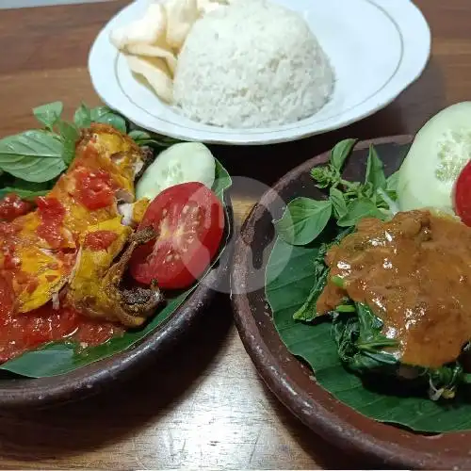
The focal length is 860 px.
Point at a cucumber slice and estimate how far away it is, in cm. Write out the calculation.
Position in the image: (177, 169)
Edge pixels: (136, 186), (212, 154)
Span in pixels = sqrt((212 - 136)^2 + (186 - 154)^2) = 82 px
Actual span: about 4.6 cm
Distance = focal length * actual span / span in pixels = 860 * 4.6 / 82 = 48.2 cm
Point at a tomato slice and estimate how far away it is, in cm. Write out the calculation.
Position in the image: (179, 236)
Edge pixels: (148, 284), (205, 186)
Span in pixels = sqrt((205 - 148)^2 + (284 - 186)^2) = 113 px
Actual span: about 5.7 cm
Distance = focal length * actual span / span in pixels = 860 * 5.7 / 113 = 43.4 cm
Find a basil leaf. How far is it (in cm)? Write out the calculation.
Position in the image: (303, 220)
Edge pixels: (280, 235), (331, 203)
Span in pixels = sqrt((331 - 280)^2 + (235 - 203)^2) = 60 px
Actual span: about 3.1 cm
Distance = focal length * actual span / span in pixels = 860 * 3.1 / 60 = 44.4 cm
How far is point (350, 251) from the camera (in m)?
0.403
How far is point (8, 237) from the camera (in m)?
0.456
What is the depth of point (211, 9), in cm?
58.6
